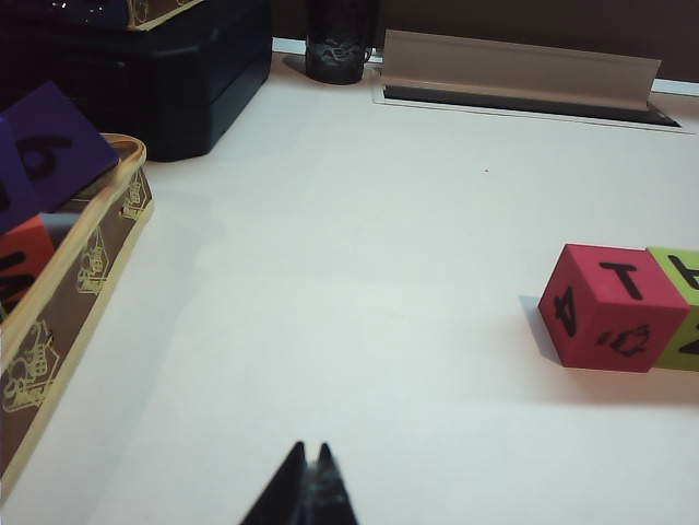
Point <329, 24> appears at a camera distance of 584 millimeters.
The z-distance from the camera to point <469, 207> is 413 millimeters.
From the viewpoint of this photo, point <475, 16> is 652 millimeters away.
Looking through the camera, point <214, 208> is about 372 millimeters away.
